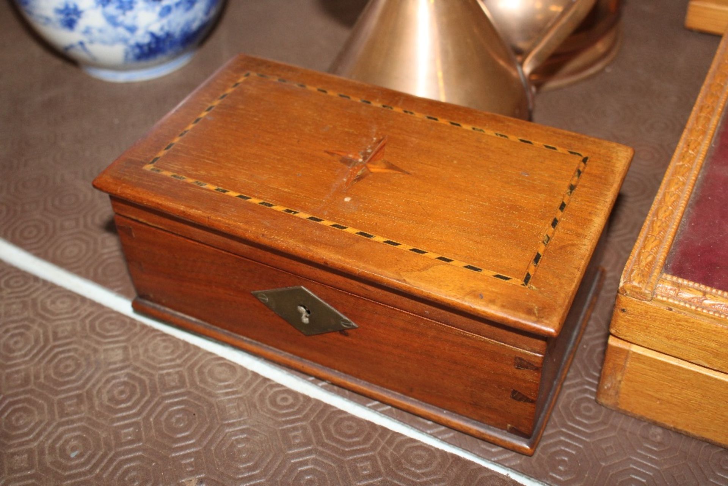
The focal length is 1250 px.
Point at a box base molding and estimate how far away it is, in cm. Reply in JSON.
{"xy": [380, 392], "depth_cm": 64.6}
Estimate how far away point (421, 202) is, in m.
0.610
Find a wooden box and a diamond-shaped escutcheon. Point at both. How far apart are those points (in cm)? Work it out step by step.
Wooden box: at (371, 239), depth ≈ 59.3 cm
Diamond-shaped escutcheon: at (304, 310), depth ≈ 62.5 cm
Gap in the image plane ≈ 4.9 cm
Depth gap = 62.5 - 59.3 = 3.2 cm
Distance = sqrt(gap in the image plane^2 + depth gap^2) = sqrt(4.9^2 + 3.2^2) = 5.9 cm
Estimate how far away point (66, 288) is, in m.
0.718
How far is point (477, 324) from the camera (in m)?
0.580
